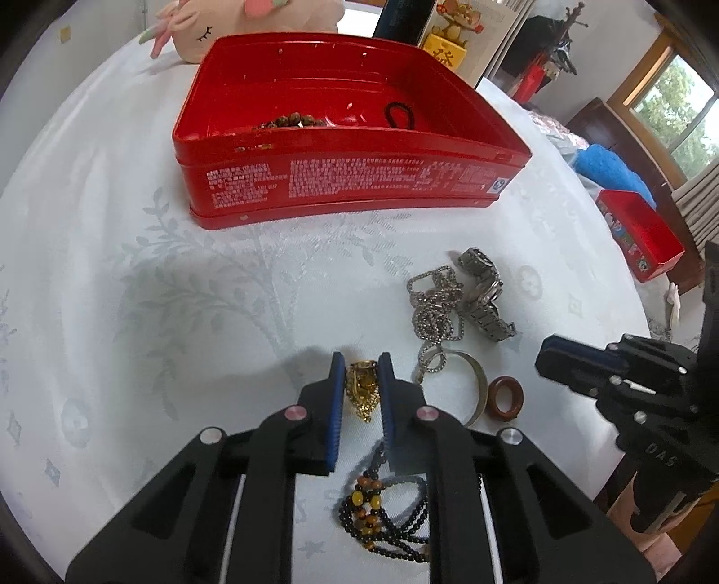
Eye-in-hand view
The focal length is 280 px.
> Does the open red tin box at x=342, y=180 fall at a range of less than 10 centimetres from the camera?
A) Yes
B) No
B
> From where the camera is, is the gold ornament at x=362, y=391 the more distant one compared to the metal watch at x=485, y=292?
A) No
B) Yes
A
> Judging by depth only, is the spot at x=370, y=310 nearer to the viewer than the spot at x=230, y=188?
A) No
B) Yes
A
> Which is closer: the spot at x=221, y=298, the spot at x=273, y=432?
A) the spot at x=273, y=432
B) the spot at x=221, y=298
A
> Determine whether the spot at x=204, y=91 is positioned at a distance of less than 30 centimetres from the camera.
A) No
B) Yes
B
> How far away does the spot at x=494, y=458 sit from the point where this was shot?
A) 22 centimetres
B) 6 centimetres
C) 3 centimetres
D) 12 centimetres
B
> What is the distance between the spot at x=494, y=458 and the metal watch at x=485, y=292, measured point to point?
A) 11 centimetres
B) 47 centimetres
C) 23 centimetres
A
